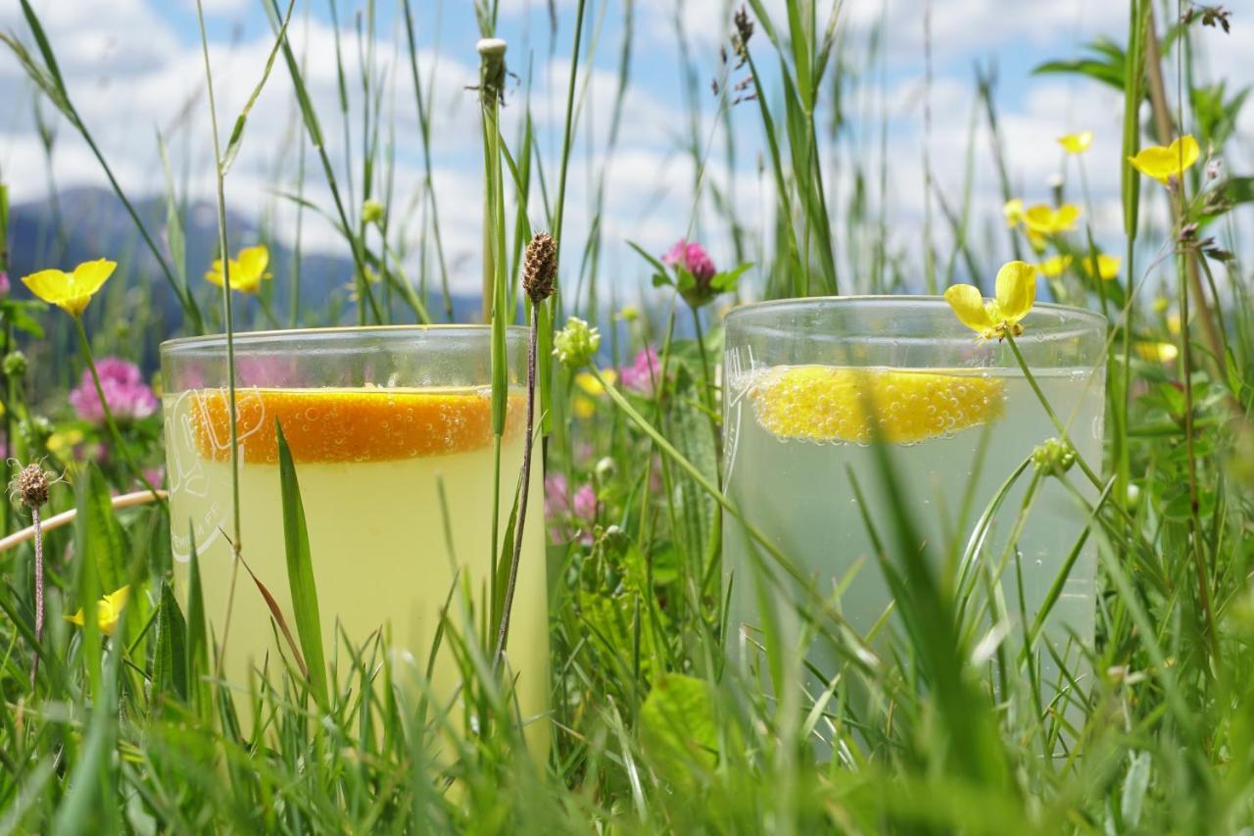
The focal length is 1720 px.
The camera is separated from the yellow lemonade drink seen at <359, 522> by 14.1 inches.
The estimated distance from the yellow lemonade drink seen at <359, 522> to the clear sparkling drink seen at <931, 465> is 4.8 inches.
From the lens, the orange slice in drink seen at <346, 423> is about 14.0 inches away.
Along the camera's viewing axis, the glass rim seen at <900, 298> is 14.3 inches out.
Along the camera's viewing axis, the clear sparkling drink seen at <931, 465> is 14.4 inches out.
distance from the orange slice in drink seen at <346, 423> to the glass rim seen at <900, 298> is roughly 4.7 inches
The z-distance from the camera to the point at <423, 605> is 14.3 inches.
